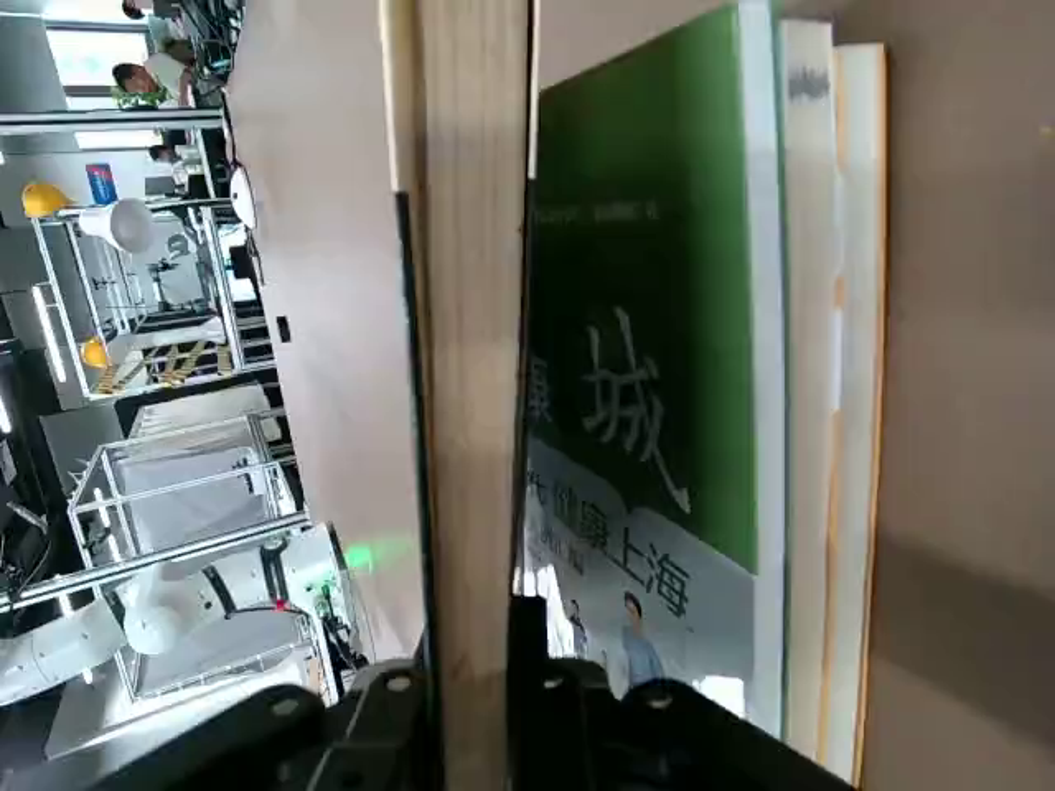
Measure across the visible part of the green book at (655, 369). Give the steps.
Physical size: about 16.0 cm
Endpoints: (655, 40), (655, 651)
Apparent size = 651 - 40 = 611 px
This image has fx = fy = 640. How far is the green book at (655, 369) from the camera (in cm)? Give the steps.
Distance from the camera = focal length * physical size / apparent size = 640 * 16.0 / 611 = 16.8 cm
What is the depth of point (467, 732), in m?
0.110
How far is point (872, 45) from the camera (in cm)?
13.3
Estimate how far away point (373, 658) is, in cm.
122.4
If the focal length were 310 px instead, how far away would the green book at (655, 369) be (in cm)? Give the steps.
Distance from the camera = focal length * physical size / apparent size = 310 * 16.0 / 611 = 8.1 cm
